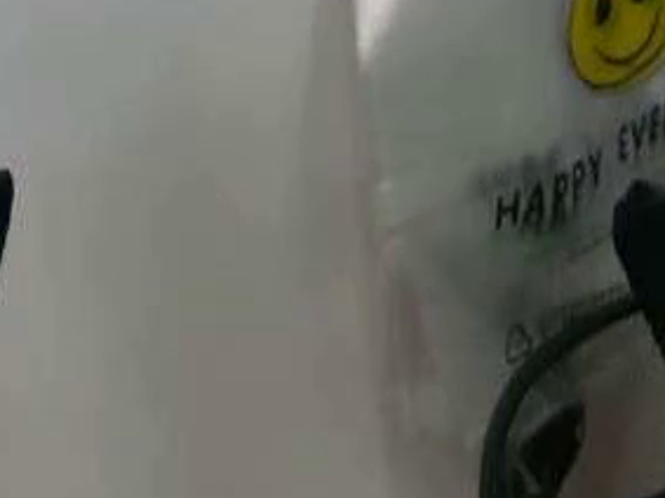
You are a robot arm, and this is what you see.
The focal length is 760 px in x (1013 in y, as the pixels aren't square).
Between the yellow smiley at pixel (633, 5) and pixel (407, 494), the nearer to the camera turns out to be the yellow smiley at pixel (633, 5).
